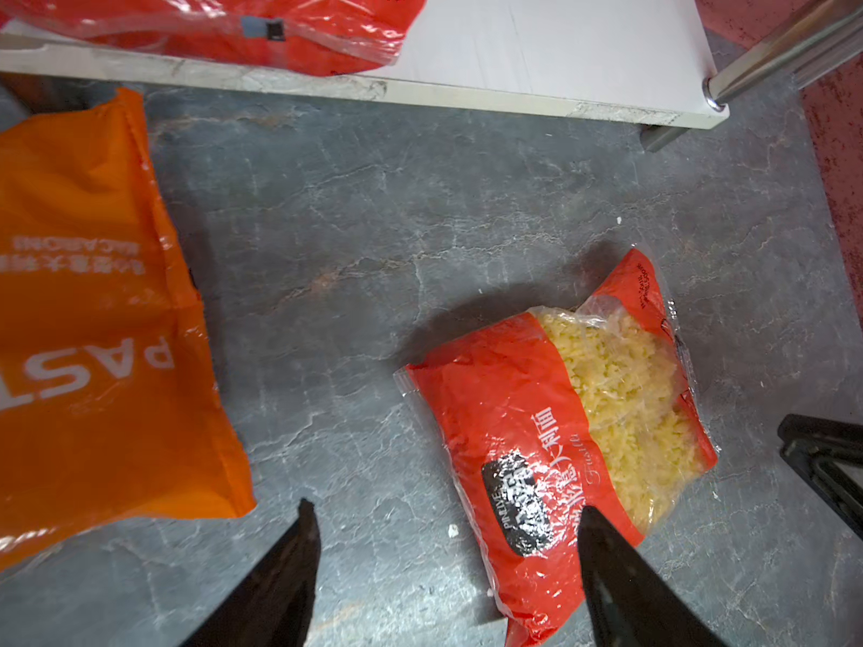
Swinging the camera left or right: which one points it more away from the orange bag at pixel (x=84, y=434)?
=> right
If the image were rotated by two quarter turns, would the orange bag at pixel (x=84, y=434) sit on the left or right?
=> right
